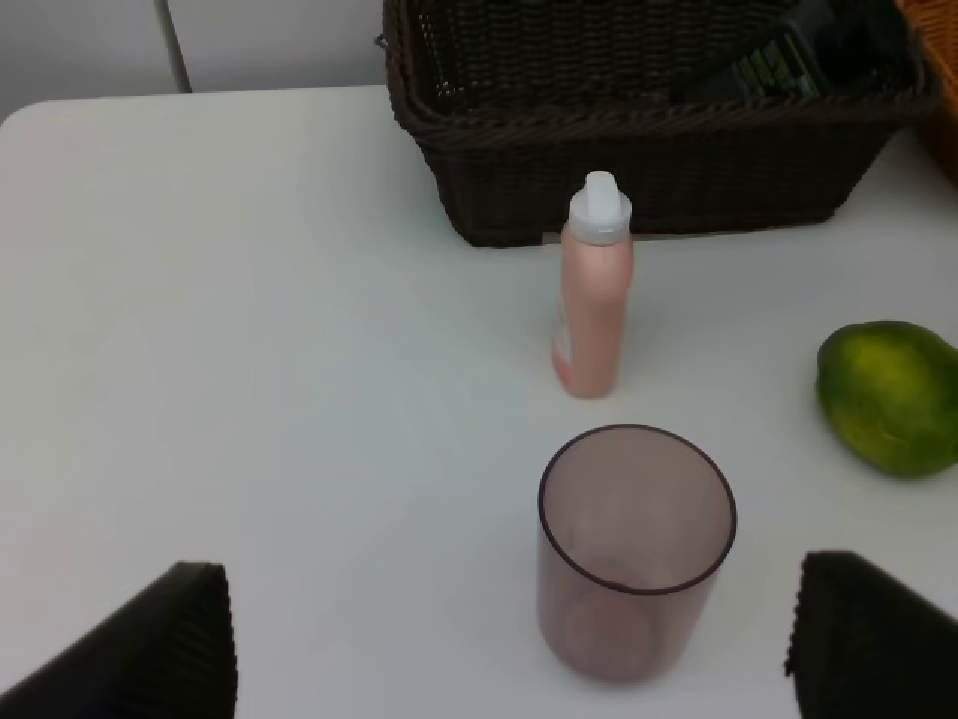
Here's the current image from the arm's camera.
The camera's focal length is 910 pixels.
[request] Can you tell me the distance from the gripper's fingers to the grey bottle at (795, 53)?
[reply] Approximately 436 mm
